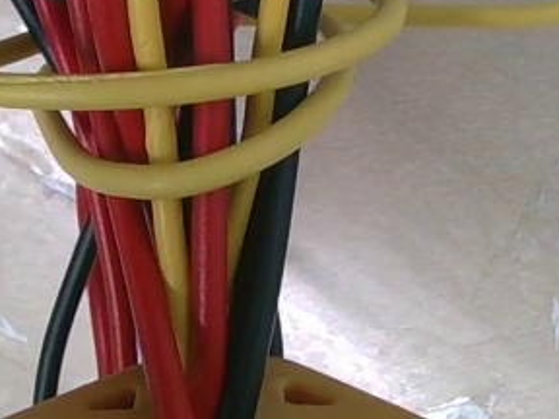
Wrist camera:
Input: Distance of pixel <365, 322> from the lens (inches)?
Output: 6.8 inches.
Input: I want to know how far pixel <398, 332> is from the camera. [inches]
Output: 6.8 inches.
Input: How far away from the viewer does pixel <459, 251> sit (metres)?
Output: 0.166 metres.
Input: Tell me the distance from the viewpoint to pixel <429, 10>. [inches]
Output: 5.9 inches.
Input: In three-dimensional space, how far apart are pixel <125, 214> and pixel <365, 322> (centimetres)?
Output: 11.2 centimetres.
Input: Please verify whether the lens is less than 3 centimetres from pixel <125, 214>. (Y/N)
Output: N.
